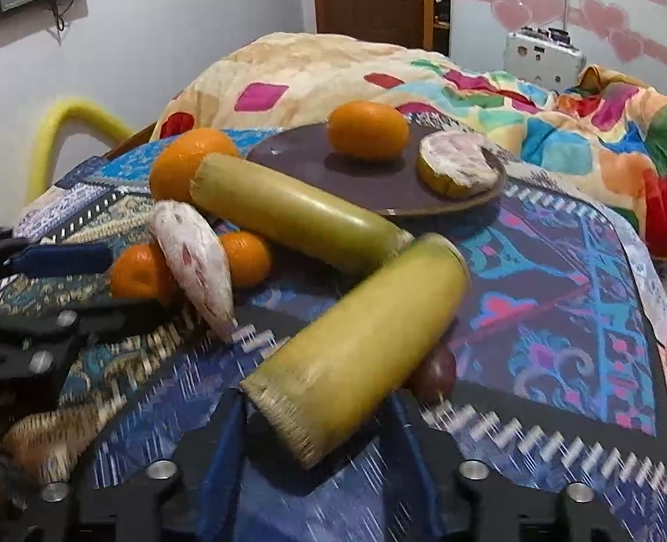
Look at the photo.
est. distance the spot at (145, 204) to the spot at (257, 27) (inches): 86.5
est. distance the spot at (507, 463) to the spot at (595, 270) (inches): 5.8
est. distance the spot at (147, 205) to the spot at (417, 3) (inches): 101.5
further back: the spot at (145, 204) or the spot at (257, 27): spot at (257, 27)
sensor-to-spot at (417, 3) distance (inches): 78.4
